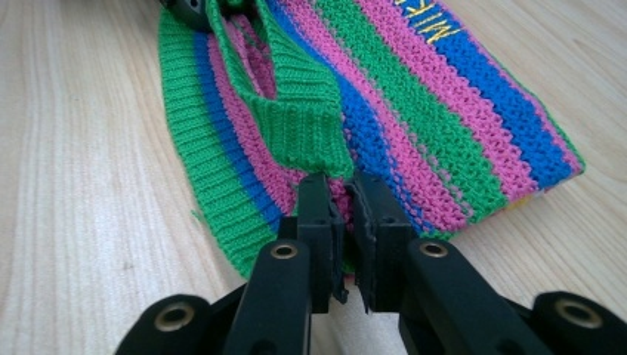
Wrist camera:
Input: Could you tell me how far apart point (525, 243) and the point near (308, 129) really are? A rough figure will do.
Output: Around 9 cm
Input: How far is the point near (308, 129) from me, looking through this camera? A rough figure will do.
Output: Around 10 cm
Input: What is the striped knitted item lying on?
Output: It is lying on a pale surface with a wood-grain look.
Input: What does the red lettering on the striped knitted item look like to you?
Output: The lettering isn't red; it is yellow, stitched on a blue stripe.
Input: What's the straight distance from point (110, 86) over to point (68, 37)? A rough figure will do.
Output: Around 4 cm
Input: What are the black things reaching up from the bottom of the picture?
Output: Gripper fingers
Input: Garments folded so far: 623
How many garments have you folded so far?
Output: I have folded 623 garments so far.
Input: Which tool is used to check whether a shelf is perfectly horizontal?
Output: A spirit level
